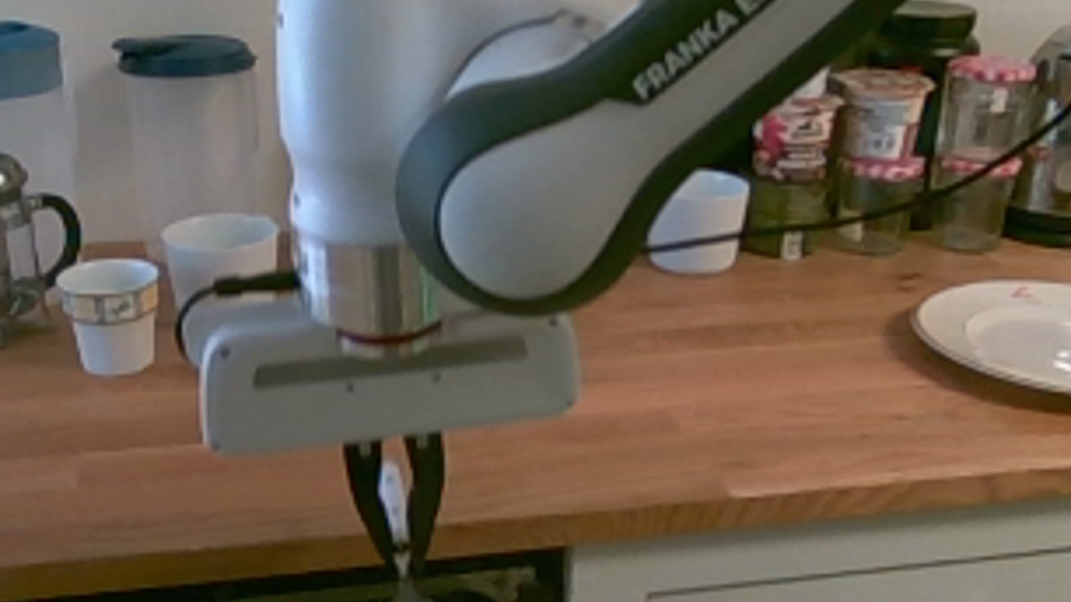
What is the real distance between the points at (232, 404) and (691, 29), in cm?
31.1
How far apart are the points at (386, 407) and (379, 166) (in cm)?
14.5
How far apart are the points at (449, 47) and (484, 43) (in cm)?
1.6
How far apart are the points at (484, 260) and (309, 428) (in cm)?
20.9
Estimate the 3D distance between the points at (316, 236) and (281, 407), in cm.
10.0
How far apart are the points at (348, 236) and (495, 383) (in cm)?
12.5
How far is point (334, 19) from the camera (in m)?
0.603
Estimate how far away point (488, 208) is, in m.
0.536
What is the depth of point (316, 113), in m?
0.621
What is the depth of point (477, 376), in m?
0.726
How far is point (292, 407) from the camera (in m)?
0.714
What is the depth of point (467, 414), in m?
0.733
